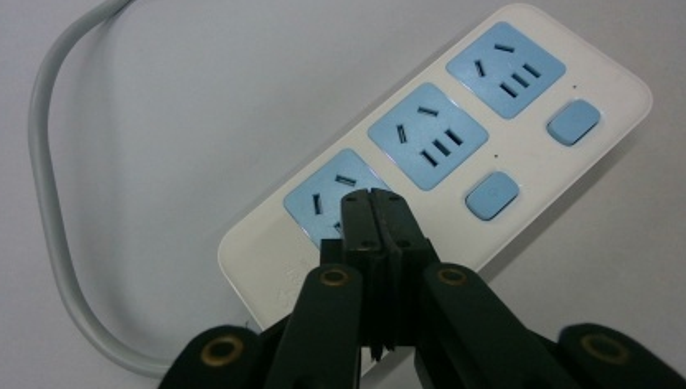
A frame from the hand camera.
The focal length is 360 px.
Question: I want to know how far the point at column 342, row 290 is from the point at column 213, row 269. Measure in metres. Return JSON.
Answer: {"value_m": 0.112}

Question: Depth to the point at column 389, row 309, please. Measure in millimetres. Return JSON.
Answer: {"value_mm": 79}

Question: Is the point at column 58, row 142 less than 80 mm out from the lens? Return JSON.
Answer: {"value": false}

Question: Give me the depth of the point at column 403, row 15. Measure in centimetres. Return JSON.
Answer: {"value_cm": 19.2}

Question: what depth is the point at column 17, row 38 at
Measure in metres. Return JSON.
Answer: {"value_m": 0.220}

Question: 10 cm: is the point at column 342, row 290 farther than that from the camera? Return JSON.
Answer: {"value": false}

